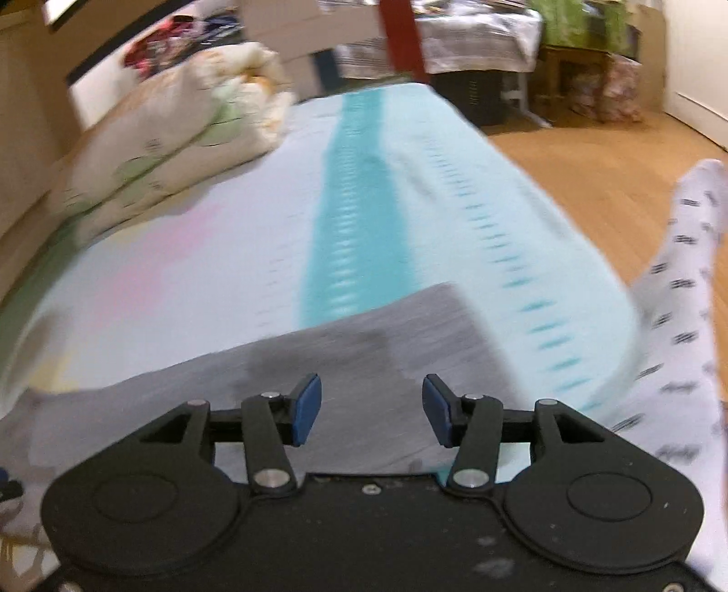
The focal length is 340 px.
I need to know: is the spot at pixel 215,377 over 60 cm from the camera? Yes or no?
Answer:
no
